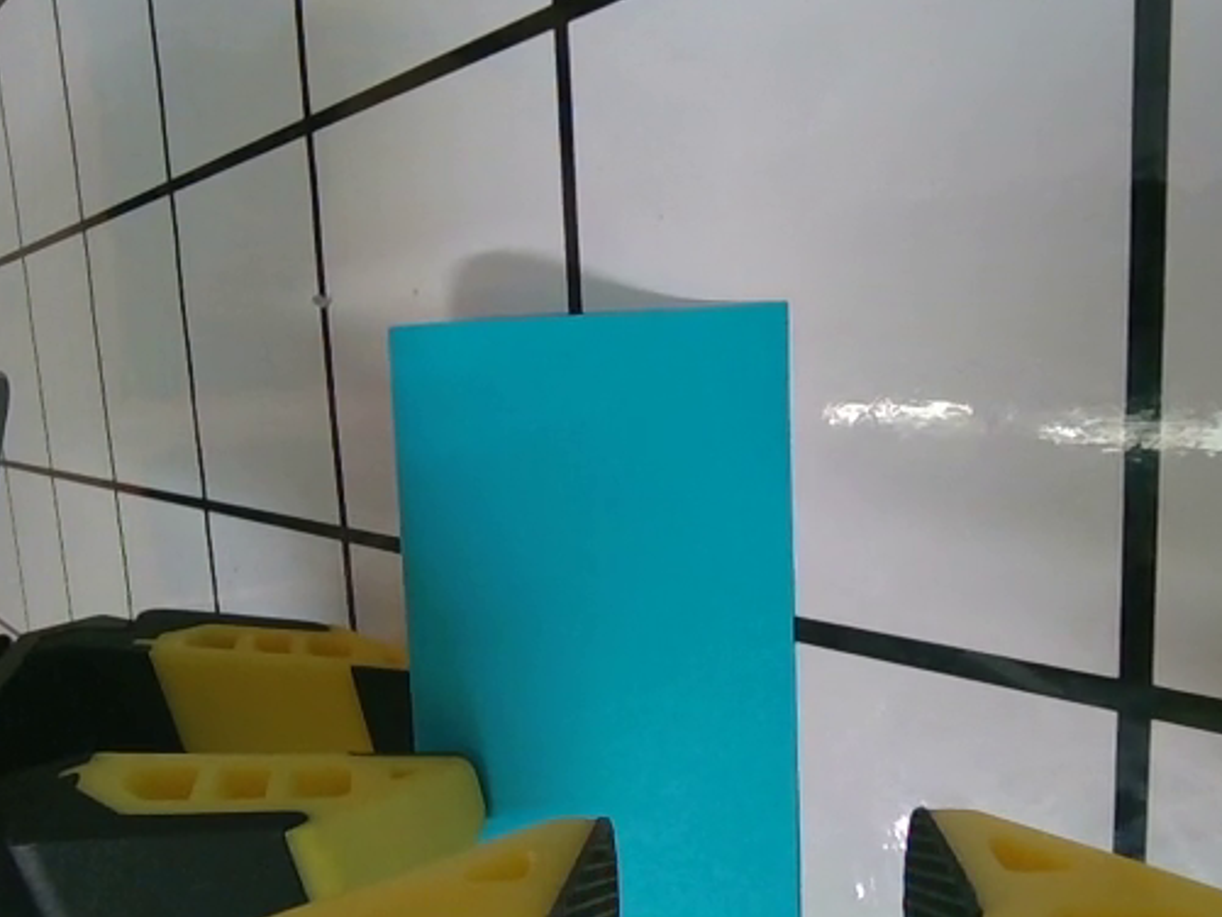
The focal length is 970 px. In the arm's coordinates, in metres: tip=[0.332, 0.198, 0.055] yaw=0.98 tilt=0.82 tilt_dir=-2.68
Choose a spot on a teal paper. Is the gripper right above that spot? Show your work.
Teal paper: at (598, 459)
Spot straight below the gripper: (991, 743)
Error right in the picture ≈ -0.070 m
Error up in the picture ≈ 0.036 m
Picture right, in the arm's axes = (cos(yaw), sin(yaw)) = (cos(0.98), sin(0.98)) = (0.557, 0.830)
Picture up, in the arm's axes = (-sin(yaw), cos(yaw)) = (-0.830, 0.557)
Move = error right · picture right + error up · picture up = -0.070 · (0.557, 0.830) + 0.036 · (-0.830, 0.557) = (-0.069, -0.038) m
New position = tip + move = (0.332, 0.198) + (-0.069, -0.038) = (0.263, 0.160) m
Length of the move = √((-0.069)² + (-0.038)²) = 0.079 m
Lined up (within 0.02 m)? 0.079 ≥ 0.02, so no
